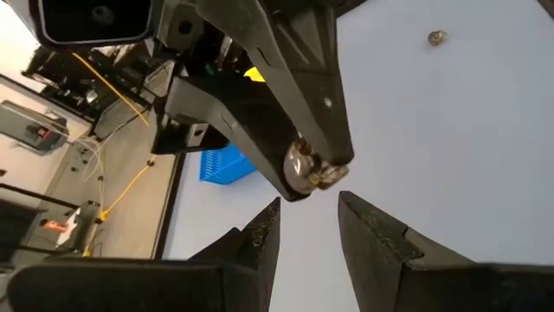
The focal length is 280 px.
Estimate how far the grey table located at (437,38) lies from the spot at (67,32) in the physical scene. Roughly is fine.
Roughly 465 mm.
How far into the scene is the spot at (384,154), counting from the camera? Roughly is fine.
Roughly 396 mm.
Measured from the camera, is the grey table located at (437,38) farther than the spot at (95,14)?
Yes.
